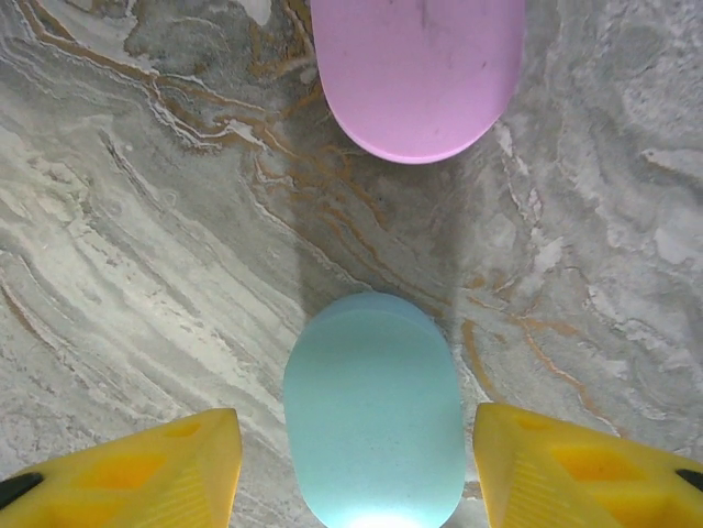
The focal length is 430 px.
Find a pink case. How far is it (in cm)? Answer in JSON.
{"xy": [417, 66], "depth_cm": 8.0}
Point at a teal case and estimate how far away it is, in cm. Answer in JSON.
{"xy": [374, 408], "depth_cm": 9.4}
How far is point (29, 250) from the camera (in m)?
0.122
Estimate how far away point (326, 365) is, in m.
0.094
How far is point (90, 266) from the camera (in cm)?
12.2
